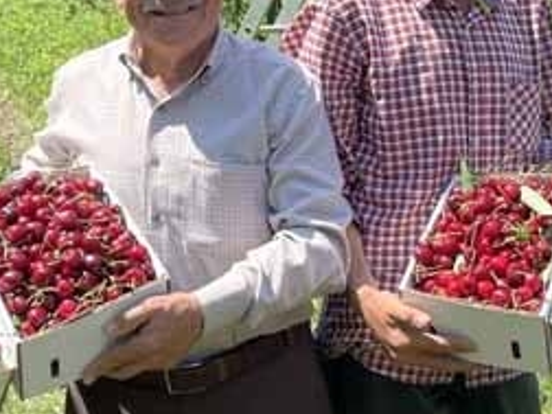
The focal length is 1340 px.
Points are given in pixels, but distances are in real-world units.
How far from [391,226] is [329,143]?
32cm

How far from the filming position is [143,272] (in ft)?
7.74

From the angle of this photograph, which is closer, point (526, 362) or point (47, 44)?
point (526, 362)

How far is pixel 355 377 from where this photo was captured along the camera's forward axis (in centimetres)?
296

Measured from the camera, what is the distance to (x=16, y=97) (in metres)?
13.1

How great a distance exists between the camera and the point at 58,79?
8.98 ft

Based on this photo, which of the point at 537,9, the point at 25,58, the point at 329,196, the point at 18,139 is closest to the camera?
the point at 329,196

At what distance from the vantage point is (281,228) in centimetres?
254

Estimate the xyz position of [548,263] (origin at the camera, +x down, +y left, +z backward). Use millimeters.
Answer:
(104, -497, -2443)

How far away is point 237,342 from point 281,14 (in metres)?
2.99

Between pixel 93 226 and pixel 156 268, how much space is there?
136 millimetres

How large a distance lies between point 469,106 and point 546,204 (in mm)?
375

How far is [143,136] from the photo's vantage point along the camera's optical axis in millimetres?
2575

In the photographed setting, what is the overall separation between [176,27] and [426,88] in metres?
0.60

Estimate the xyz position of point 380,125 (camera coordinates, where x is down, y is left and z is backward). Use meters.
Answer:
(-0.17, -0.22, -2.82)

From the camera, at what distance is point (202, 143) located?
8.33 ft

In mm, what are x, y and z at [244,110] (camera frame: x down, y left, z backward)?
(-184, 61, -2561)

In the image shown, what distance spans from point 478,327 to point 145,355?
23.1 inches

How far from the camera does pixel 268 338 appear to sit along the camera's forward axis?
2643 mm

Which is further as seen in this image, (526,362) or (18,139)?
(18,139)

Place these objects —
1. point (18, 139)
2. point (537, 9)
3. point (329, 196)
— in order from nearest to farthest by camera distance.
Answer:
point (329, 196), point (537, 9), point (18, 139)

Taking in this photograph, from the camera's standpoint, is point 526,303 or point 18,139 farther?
point 18,139

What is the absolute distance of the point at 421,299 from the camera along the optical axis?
2427 mm
